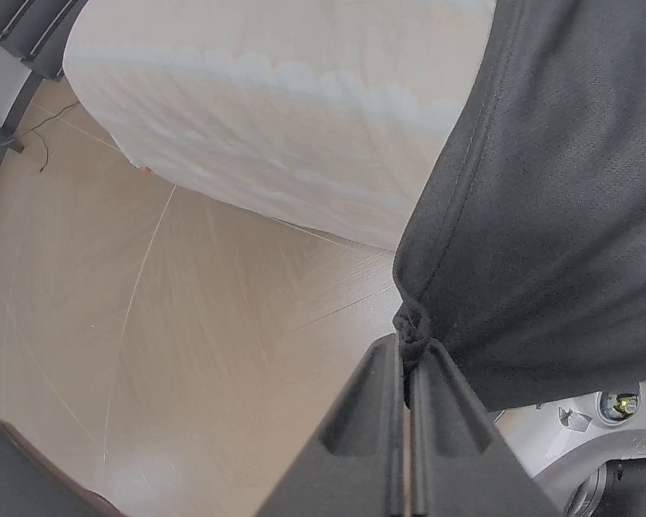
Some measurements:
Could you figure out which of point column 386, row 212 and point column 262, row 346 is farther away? point column 262, row 346
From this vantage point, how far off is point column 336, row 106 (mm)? 135 millimetres
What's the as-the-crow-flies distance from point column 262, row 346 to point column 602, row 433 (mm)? 551 millimetres
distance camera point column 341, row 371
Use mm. 549 millimetres
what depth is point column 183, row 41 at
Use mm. 163 millimetres
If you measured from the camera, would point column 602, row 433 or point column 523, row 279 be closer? point column 523, row 279
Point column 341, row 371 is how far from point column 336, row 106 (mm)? 503 millimetres
